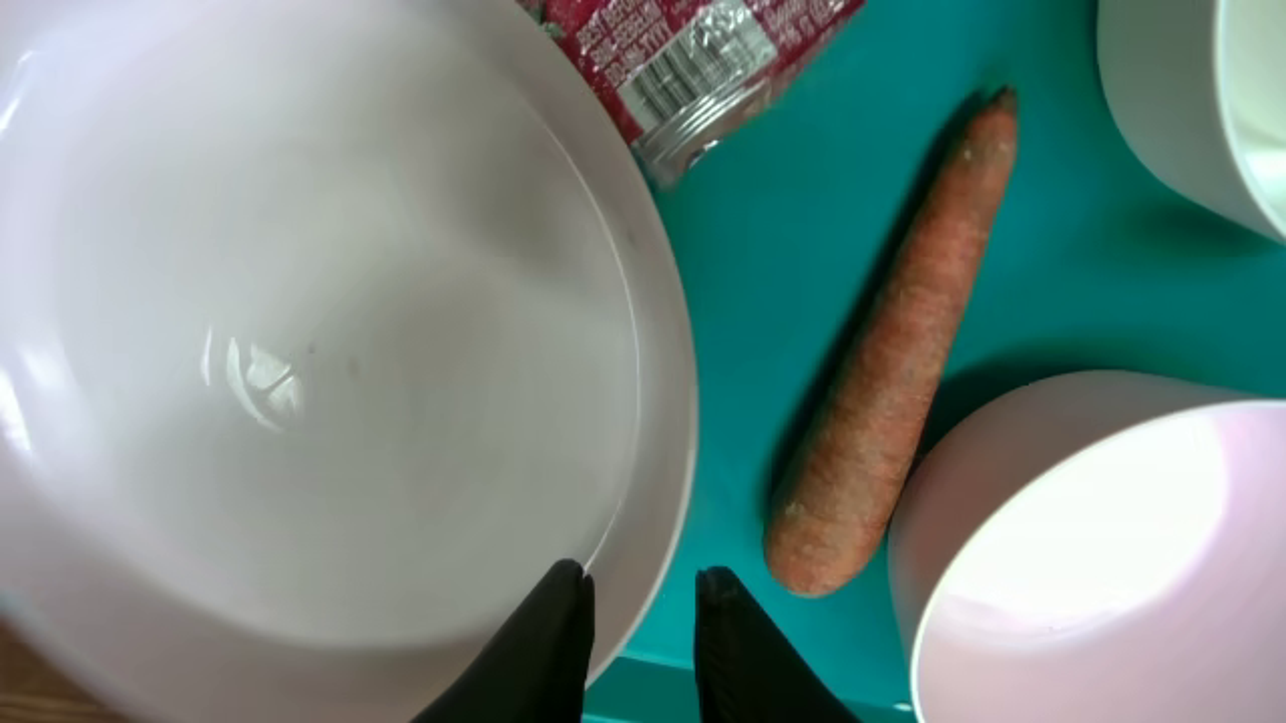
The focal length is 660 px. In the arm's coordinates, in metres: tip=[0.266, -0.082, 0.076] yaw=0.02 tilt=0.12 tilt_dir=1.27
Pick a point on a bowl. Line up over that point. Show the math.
Bowl: pixel (1206, 101)
Going straight down, the gripper lands at: (630, 398)
Gap right in the image ~ 0.096 m
Gap up in the image ~ 0.070 m
Image right, in the arm's axes = (cos(yaw), sin(yaw)) = (cos(0.02), sin(0.02)) = (1.000, 0.020)
Image up, in the arm's axes = (-sin(yaw), cos(yaw)) = (-0.020, 1.000)
Move = gap right * image right + gap up * image up = 0.096 * (1.000, 0.020) + 0.070 * (-0.020, 1.000) = (0.095, 0.072) m
New position = tip + move = (0.266, -0.082) + (0.095, 0.072) = (0.361, -0.010) m
Length of the move = sqrt(0.095**2 + 0.072**2) = 0.119 m
Lined up already (within 0.02 m)? 0.119 >= 0.02, so no
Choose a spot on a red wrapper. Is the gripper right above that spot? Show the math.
Red wrapper: pixel (694, 63)
Going straight down, the gripper lands at: (630, 398)
Gap right in the image ~ 0.014 m
Gap up in the image ~ 0.078 m
Image right, in the arm's axes = (cos(yaw), sin(yaw)) = (cos(0.02), sin(0.02)) = (1.000, 0.020)
Image up, in the arm's axes = (-sin(yaw), cos(yaw)) = (-0.020, 1.000)
Move = gap right * image right + gap up * image up = 0.014 * (1.000, 0.020) + 0.078 * (-0.020, 1.000) = (0.012, 0.078) m
New position = tip + move = (0.266, -0.082) + (0.012, 0.078) = (0.278, -0.004) m
Length of the move = sqrt(0.012**2 + 0.078**2) = 0.079 m
Lined up (within 0.02 m)? 0.079 >= 0.02, so no
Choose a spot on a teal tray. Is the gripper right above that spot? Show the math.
Teal tray: pixel (804, 264)
Going straight down, the gripper lands at: (630, 398)
Gap right in the image ~ 0.044 m
Gap up in the image ~ 0.034 m
Image right, in the arm's axes = (cos(yaw), sin(yaw)) = (cos(0.02), sin(0.02)) = (1.000, 0.020)
Image up, in the arm's axes = (-sin(yaw), cos(yaw)) = (-0.020, 1.000)
Move = gap right * image right + gap up * image up = 0.044 * (1.000, 0.020) + 0.034 * (-0.020, 1.000) = (0.043, 0.035) m
New position = tip + move = (0.266, -0.082) + (0.043, 0.035) = (0.309, -0.047) m
Length of the move = sqrt(0.043**2 + 0.035**2) = 0.055 m
Lined up (within 0.02 m)? 0.055 >= 0.02, so no
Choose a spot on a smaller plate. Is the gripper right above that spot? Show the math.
Smaller plate: pixel (1106, 563)
Going straight down, the gripper lands at: (630, 398)
Gap right in the image ~ 0.144 m
Gap up in the image ~ -0.057 m
Image right, in the arm's axes = (cos(yaw), sin(yaw)) = (cos(0.02), sin(0.02)) = (1.000, 0.020)
Image up, in the arm's axes = (-sin(yaw), cos(yaw)) = (-0.020, 1.000)
Move = gap right * image right + gap up * image up = 0.144 * (1.000, 0.020) + (-0.057) * (-0.020, 1.000) = (0.145, -0.054) m
New position = tip + move = (0.266, -0.082) + (0.145, -0.054) = (0.411, -0.136) m
Length of the move = sqrt(0.145**2 + (-0.054)**2) = 0.155 m
Lined up (within 0.02 m)? 0.155 >= 0.02, so no
